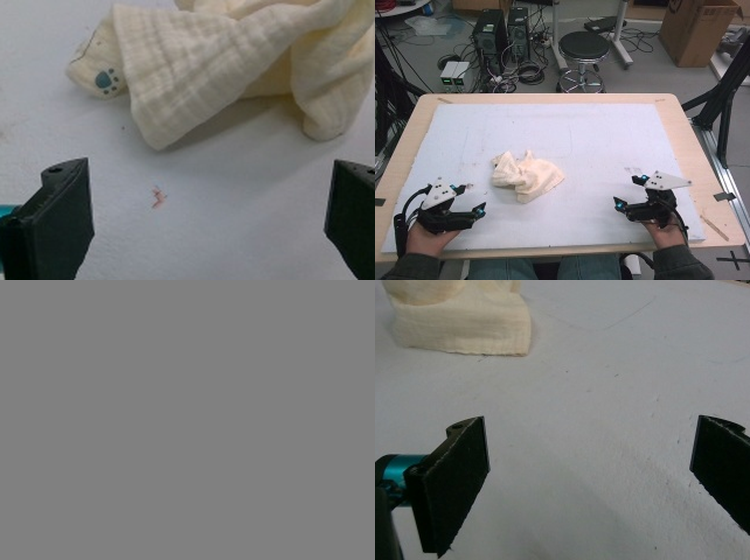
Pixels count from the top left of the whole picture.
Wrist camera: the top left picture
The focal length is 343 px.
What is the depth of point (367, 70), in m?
0.18
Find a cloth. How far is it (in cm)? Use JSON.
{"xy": [237, 52], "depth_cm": 15.2}
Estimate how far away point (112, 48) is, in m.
0.21
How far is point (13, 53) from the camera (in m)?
0.26
